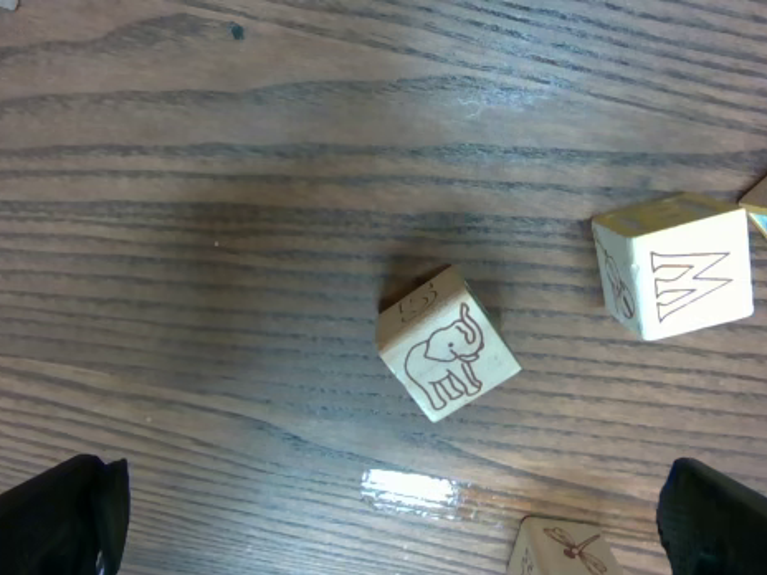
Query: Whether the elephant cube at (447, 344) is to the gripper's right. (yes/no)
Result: yes
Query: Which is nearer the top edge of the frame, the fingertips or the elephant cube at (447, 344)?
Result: the elephant cube at (447, 344)
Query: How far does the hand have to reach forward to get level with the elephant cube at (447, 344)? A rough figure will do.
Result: 2 in
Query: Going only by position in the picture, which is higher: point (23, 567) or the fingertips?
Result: the fingertips
